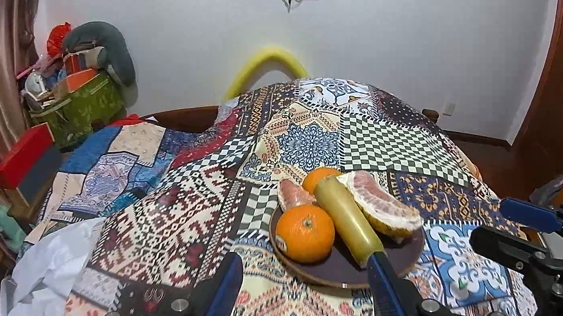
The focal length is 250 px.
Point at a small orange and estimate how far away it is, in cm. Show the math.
Pixel: (304, 235)
Edges: (275, 233), (334, 233)
Span in pixels = 334 − 275 = 59 px
True span ≈ 6.1 cm
Distance from the camera = focal length × true span ÷ span in pixels = 250 × 6.1 ÷ 59 = 25.8 cm
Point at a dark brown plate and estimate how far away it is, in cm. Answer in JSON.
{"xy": [340, 271], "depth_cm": 25.2}
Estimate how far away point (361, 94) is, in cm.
59.2
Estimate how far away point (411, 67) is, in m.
1.301
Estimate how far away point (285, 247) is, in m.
0.242
